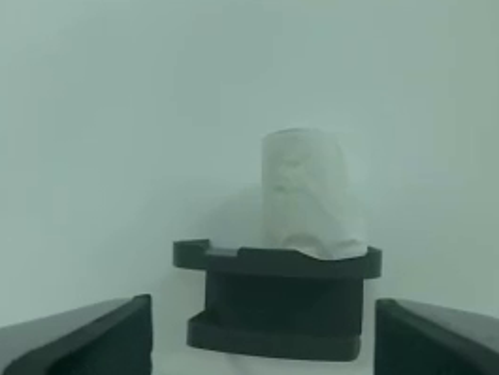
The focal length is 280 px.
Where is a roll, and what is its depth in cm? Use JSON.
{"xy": [311, 187], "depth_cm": 22.2}
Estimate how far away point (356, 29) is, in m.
0.366
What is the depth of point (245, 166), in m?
0.350
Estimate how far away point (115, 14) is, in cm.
47.6
